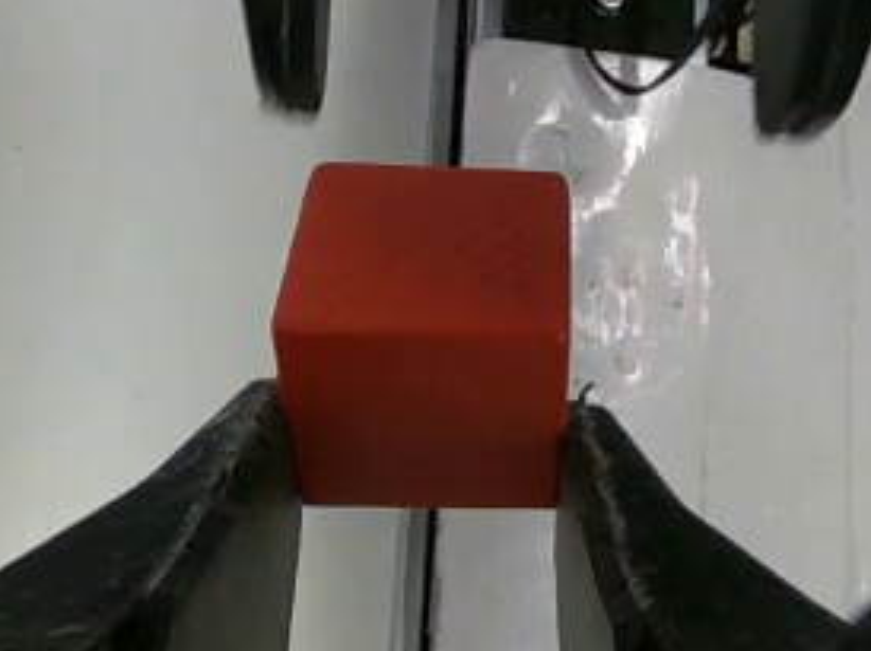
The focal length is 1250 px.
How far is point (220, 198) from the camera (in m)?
0.424
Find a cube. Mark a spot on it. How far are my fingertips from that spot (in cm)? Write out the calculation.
Where the fingertips would meet: at (428, 424), depth: about 14.9 cm
Cube: at (421, 331), depth: about 12.7 cm
Forward = object depth - fingertip depth = 12.7 - 14.9 = -2.2 cm
Right of the fingertips: about 0.0 cm
Down from the fingertips: about -1.2 cm
Straight-line distance = sqrt(forward^2 + right^2 + down^2) = sqrt((-2.2)^2 + 0.0^2 + (-1.2)^2) = 2.5 cm
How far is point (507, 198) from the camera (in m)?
0.142
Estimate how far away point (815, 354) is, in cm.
45.2
